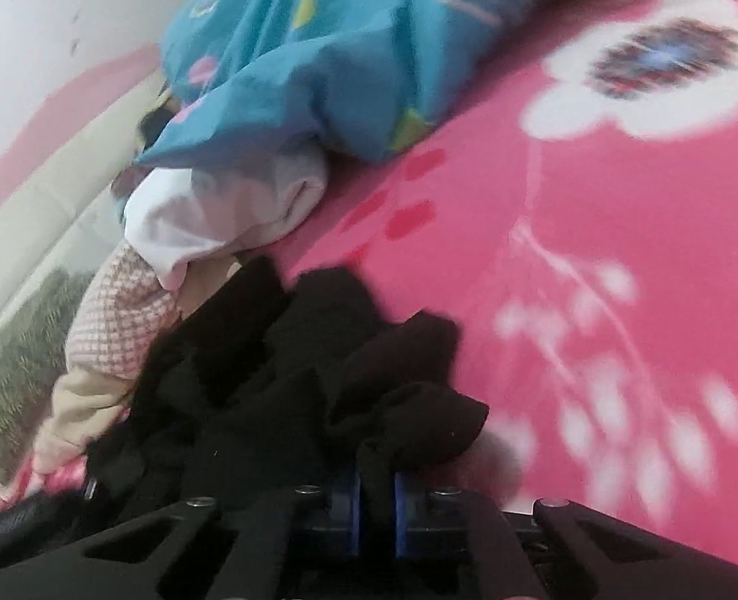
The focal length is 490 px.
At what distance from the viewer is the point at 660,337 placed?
14.5 centimetres

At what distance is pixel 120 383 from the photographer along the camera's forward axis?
0.485 m

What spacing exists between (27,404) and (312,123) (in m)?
0.694

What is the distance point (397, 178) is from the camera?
41.5cm

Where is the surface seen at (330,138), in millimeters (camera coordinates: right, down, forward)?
(-38, -159, 468)

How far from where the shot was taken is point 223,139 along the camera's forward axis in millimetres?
385

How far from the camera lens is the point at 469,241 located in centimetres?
27.0

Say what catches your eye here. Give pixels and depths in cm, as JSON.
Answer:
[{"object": "headboard", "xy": [18, 214], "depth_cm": 99.1}]

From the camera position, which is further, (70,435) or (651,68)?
(70,435)

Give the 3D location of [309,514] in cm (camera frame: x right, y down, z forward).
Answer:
(-1.2, 4.1, 8.7)

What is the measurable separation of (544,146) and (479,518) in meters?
0.271

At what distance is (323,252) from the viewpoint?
406 millimetres

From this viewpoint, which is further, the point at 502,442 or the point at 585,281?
the point at 585,281

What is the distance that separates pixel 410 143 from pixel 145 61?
1395 millimetres

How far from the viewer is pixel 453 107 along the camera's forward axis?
1.463ft

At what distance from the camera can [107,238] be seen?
1.148m

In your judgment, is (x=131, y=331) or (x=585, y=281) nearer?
(x=585, y=281)

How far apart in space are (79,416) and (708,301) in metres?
0.594
